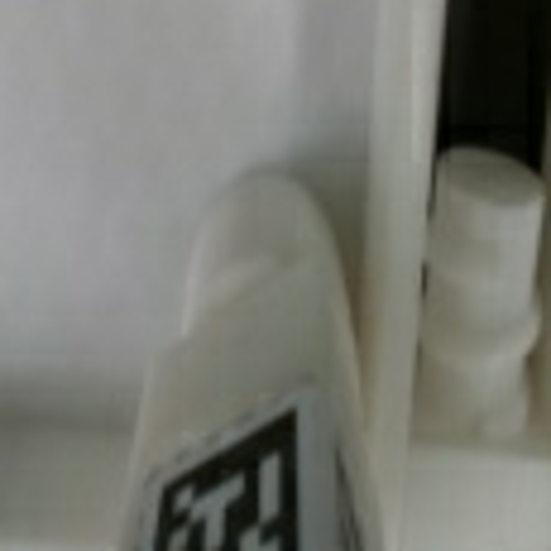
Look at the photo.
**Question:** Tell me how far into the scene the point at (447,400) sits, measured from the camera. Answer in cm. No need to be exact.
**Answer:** 14 cm

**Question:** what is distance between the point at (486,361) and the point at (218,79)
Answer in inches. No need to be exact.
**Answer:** 2 in

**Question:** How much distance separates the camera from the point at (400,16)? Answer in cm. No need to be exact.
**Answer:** 12 cm

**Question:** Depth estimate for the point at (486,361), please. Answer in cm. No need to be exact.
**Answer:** 14 cm

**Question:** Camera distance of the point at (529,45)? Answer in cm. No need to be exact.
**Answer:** 15 cm

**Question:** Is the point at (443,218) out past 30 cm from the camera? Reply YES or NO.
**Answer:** NO

